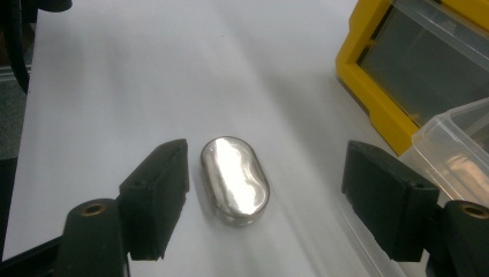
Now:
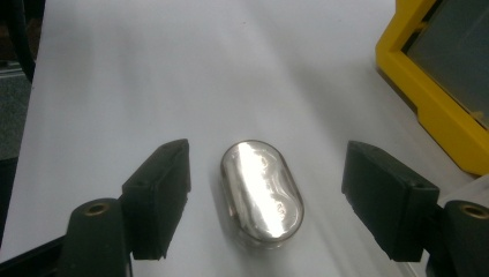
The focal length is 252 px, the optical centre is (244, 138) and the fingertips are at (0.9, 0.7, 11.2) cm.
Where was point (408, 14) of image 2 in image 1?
[359, 32]
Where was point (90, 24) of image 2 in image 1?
[81, 34]
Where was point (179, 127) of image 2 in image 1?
[164, 127]
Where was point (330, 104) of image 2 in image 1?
[296, 108]
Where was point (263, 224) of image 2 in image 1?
[235, 203]
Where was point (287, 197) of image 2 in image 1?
[256, 183]
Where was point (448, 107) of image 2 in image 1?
[391, 110]
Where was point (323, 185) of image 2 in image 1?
[289, 175]
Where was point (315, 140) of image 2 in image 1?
[283, 137]
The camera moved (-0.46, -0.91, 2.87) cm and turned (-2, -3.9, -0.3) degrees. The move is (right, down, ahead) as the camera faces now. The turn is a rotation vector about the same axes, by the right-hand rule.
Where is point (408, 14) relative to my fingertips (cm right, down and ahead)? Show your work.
In image 1: (359, 32)
Lens distortion: small
With the camera's turn undone = (359, 32) rotated by (2, 3.9, 0.3) degrees = (383, 18)
Parallax in x = 383 − 408 = -25 px
Pixels from centre = 383 − 244 = 139 px
Depth = (focal length × move right − pixels from centre × move ahead) ÷ parallax = (252 × (-0.46) − 139 × 2.87) ÷ (-25) = (-115.92 − 398.93) ÷ (-25) = -514.85 ÷ (-25) = 20.6 cm
Right of the camera ≈ 13.6 cm
Down from the camera ≈ -10.3 cm
Offset = (right, down, depth) − fingertips = (13.6, -10.3, 20.6) − (0.9, 0.7, 11.2) = (12.7, -11.0, 9.4) cm
If I closed now, would that point be between the fingertips? no
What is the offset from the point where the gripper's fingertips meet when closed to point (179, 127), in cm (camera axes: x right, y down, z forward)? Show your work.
In image 1: (164, 127)
Lens distortion: small
With the camera's turn undone = (164, 127) rotated by (2, 3.9, 0.3) degrees = (182, 118)
Parallax in y = 118 − 127 = -9 px, too small to triangulate
Estimated depth ≈ 18.0 cm
Right of the camera = (x − centre x) × depth ÷ focal length = (179 − 244) × 18.0 ÷ 252 = -4.6 cm
Down from the camera = (y − centre y) × depth ÷ focal length = (127 − 138) × 18.0 ÷ 252 = -0.8 cm
Offset = (right, down, depth) − fingertips = (-4.6, -0.8, 18.0) − (0.9, 0.7, 11.2) = (-5.5, -1.5, 6.8) cm
If I closed now, would that point be between the fingertips? no
